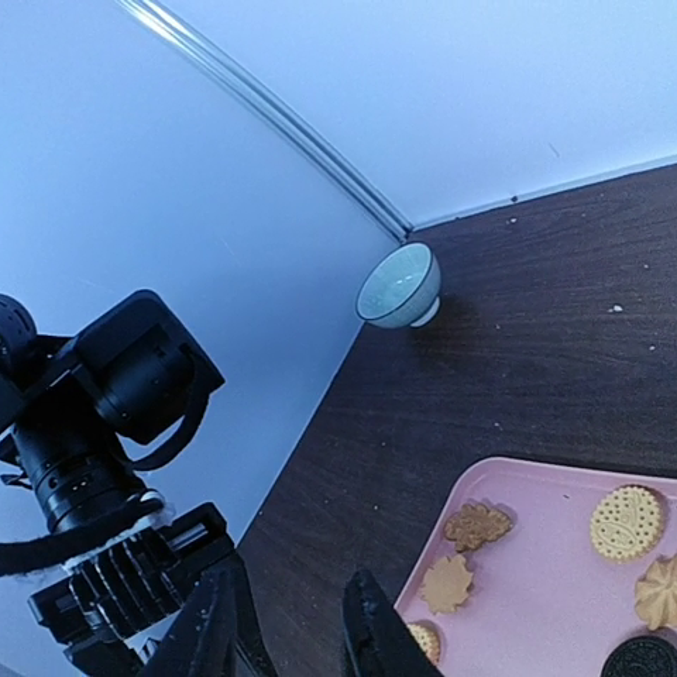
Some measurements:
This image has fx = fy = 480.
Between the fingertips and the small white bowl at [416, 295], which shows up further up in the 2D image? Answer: In the 2D image, the small white bowl at [416, 295] appears further up.
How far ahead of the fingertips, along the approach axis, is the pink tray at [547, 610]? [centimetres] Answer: Approx. 8.3 centimeters.
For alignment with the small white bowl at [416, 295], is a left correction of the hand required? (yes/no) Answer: no
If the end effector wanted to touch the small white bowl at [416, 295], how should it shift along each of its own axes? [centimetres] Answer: Move 13.8 centimeters to the right, 6.8 centimeters down and 39.6 centimeters forward.
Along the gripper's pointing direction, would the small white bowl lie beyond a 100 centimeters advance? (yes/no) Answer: no
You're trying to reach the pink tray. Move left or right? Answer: Right, no doubt.
